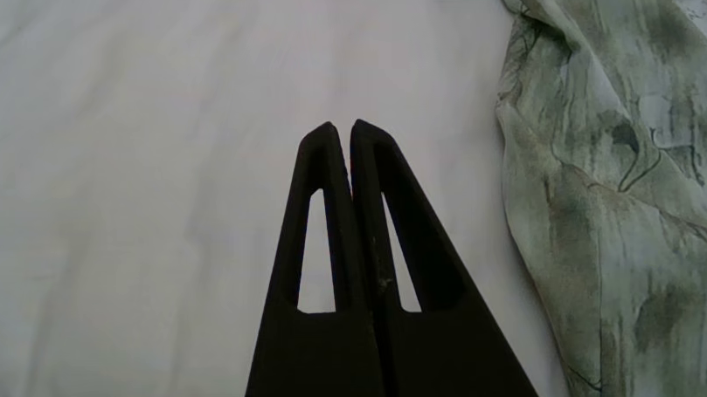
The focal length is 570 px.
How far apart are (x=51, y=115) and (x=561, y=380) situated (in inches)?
11.24

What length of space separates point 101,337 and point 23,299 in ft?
0.142

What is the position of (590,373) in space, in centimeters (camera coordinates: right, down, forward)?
(9.8, 7.3, 25.1)

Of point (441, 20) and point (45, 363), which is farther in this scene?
point (441, 20)

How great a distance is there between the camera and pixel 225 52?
31.4 centimetres

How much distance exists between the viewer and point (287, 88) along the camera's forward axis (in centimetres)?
30.7

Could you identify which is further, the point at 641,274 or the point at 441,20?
the point at 441,20

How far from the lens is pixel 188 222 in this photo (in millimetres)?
274

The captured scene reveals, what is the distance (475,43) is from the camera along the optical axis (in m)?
0.327

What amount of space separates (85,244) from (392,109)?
0.171 m

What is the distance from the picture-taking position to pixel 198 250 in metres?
0.269

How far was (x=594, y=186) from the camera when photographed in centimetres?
26.8

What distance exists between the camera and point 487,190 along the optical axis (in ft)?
0.949

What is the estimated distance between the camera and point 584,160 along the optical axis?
0.929 ft

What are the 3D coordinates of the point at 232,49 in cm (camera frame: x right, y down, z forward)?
(-6.9, -8.5, 31.6)

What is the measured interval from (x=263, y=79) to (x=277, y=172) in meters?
0.058

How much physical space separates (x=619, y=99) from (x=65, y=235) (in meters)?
0.275

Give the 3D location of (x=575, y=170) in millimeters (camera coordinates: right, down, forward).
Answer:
(103, -13, 278)

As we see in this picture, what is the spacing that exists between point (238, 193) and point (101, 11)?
0.149 meters

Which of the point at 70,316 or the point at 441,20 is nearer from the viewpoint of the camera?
the point at 70,316

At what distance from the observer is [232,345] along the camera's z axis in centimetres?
25.5
